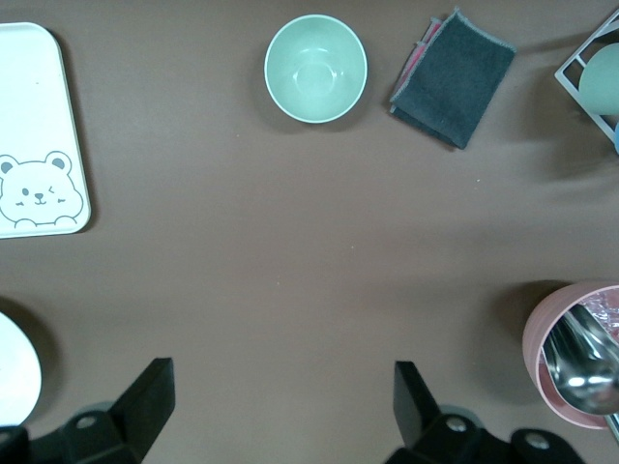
Q: Can you measure pixel (x=541, y=342) to pixel (x=583, y=332)? Give it in cm. Just the number.
A: 8.0
Q: how far pixel (x=270, y=149) from pixel (x=280, y=115)
Give it in cm. Just the number.
A: 4.6
Q: Please estimate how far pixel (x=415, y=157) lies from pixel (x=214, y=241). Give it in cm. Just the number.
A: 30.2
